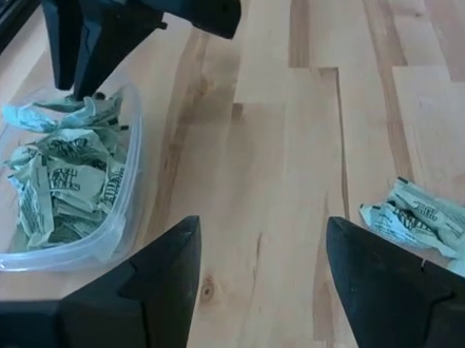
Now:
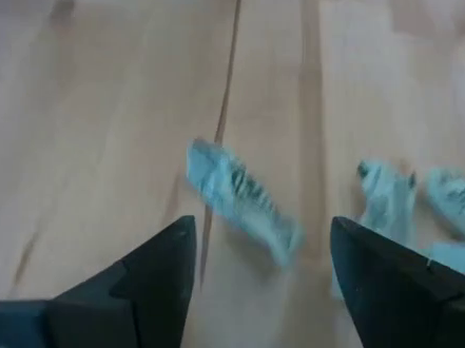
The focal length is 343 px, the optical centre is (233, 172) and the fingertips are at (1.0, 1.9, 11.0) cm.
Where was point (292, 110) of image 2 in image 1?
[387, 150]
